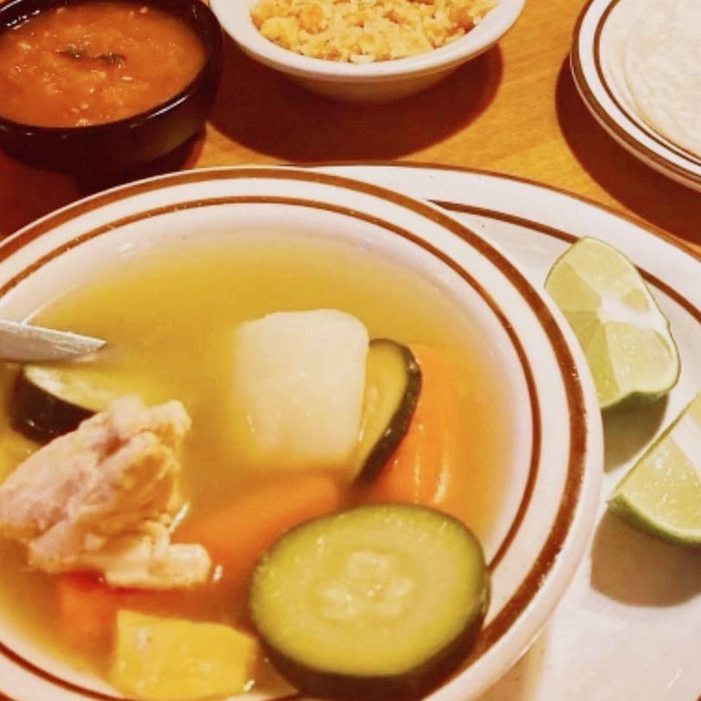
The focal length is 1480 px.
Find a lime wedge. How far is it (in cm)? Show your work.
Location: (614, 324)
Opposite edges: (575, 244), (654, 398)
Size in the image = √((654 − 575)² + (398 − 244)²) = 173 px
Real size ≈ 4.8 cm
Depth = focal length × real size ÷ size in the image = 1480 × 4.8 ÷ 173 = 41.1 cm
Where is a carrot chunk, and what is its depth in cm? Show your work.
Location: (427, 441)
Opposite edges: (417, 504), (443, 353)
Size in the image = √((443 − 417)² + (504 − 353)²) = 153 px
Real size ≈ 3.9 cm
Depth = focal length × real size ÷ size in the image = 1480 × 3.9 ÷ 153 = 37.7 cm
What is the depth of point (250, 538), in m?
0.37
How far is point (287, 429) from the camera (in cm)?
38.8
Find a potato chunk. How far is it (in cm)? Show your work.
Location: (300, 386)
Opposite edges: (295, 467), (305, 311)
Size in the image = √((305 − 295)² + (467 − 311)²) = 156 px
Real size ≈ 4.1 cm
Depth = focal length × real size ÷ size in the image = 1480 × 4.1 ÷ 156 = 38.9 cm
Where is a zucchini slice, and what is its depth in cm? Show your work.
Location: (371, 601)
Opposite edges: (255, 627), (487, 575)
Size in the image = √((487 − 255)² + (627 − 575)²) = 238 px
Real size ≈ 5.1 cm
Depth = focal length × real size ÷ size in the image = 1480 × 5.1 ÷ 238 = 31.7 cm
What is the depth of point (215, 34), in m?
0.51
